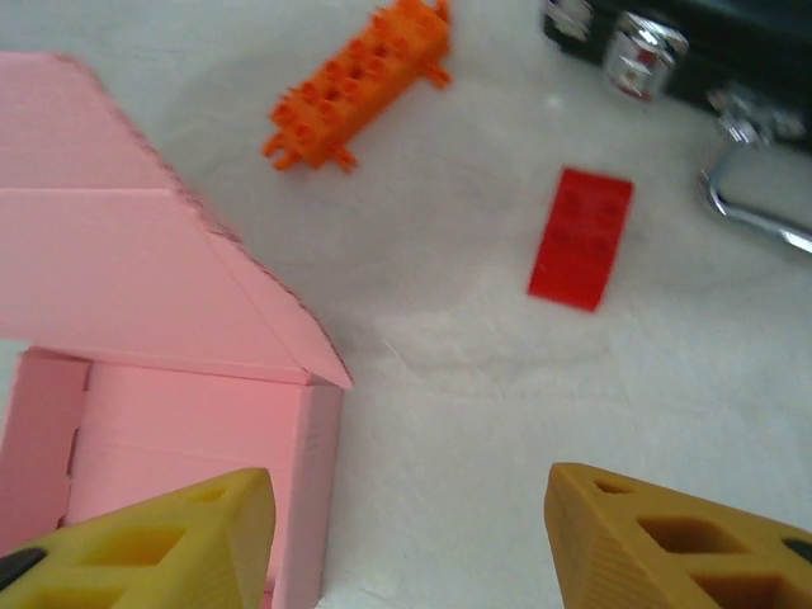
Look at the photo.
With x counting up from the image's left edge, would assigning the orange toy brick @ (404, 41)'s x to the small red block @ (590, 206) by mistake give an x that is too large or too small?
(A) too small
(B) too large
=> (A)
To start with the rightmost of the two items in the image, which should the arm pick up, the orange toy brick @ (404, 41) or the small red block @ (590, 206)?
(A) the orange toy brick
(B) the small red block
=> (B)
